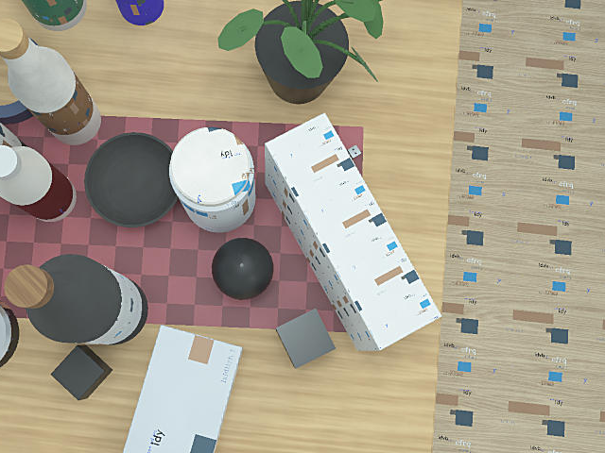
What depth would a depth sensor at the camera report for the bowl near (130, 179), in inches?
=> 32.3 inches
Check whether the distance from the camera to the block near (304, 338) is below 74 inches.
=> Yes
What distance separates the spot at pixel (172, 426) from the camera, in inches?
=> 28.9 inches
the depth at the spot at pixel (202, 274), in inches?
=> 31.9 inches
Estimate how far from the lens the spot at pixel (543, 324) is. In inches, please.
=> 59.4 inches
What is the depth value of the spot at pixel (230, 253), in inches?
=> 29.7 inches
Along the viewing direction, how far away is the spot at pixel (217, 93), in inches?
=> 33.3 inches
